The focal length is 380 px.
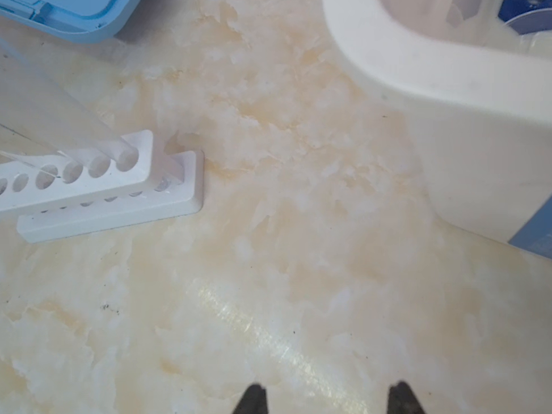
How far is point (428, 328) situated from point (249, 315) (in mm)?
112

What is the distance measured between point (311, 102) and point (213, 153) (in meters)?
0.085

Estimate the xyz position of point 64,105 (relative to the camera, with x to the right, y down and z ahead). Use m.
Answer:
(-0.113, -0.052, 0.221)

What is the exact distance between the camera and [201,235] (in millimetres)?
287

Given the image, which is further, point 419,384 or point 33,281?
point 33,281

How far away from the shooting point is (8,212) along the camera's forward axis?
29.3 cm

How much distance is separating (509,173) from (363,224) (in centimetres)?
13.5

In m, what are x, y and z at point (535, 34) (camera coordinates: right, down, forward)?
(0.176, -0.109, 0.233)

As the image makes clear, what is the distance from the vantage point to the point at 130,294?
294 millimetres

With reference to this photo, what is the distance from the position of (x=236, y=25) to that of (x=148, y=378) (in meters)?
0.269

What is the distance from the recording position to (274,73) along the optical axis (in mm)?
307

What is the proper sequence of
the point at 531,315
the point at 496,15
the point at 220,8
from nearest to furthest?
1. the point at 531,315
2. the point at 496,15
3. the point at 220,8

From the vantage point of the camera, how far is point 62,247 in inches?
12.98

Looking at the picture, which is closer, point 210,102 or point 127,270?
point 127,270

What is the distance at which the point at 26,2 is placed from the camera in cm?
32.9

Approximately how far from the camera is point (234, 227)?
27.9 cm

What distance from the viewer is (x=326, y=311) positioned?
0.239 metres

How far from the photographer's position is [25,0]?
330 millimetres

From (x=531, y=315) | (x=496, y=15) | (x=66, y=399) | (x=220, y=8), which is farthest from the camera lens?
(x=220, y=8)

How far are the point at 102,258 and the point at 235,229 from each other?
11.0 cm

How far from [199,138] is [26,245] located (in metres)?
0.166

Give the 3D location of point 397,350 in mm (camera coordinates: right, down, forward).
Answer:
(71, 77, 218)

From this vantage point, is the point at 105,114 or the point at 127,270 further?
the point at 105,114
